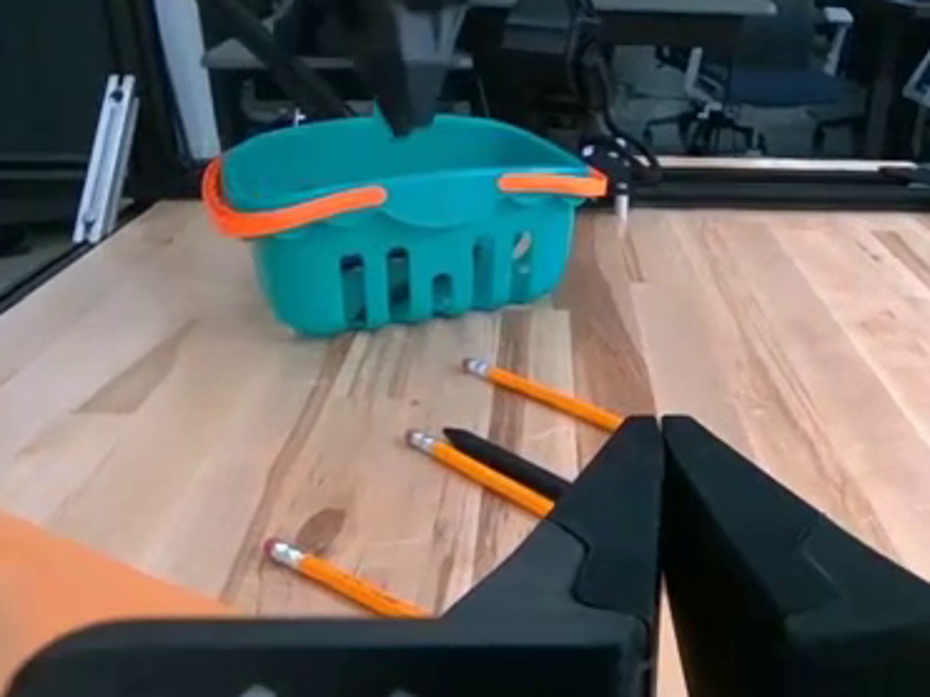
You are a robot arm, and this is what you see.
(1) The teal basket at pixel (409, 234) within 7 in of the fingers' ends?
Solution: No
